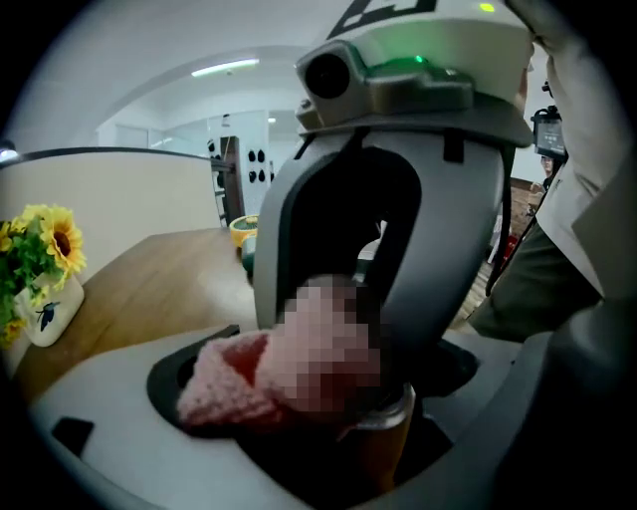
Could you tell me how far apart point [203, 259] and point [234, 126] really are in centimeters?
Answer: 350.6
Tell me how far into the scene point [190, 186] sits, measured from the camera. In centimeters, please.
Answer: 50.5
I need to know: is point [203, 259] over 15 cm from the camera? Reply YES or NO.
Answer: YES
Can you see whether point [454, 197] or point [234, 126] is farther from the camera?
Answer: point [234, 126]
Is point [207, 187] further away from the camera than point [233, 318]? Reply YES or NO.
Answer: YES
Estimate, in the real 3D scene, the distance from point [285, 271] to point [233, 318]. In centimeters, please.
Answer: 9.5
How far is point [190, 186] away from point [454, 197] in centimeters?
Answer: 82.0
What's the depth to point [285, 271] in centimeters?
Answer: 6.9
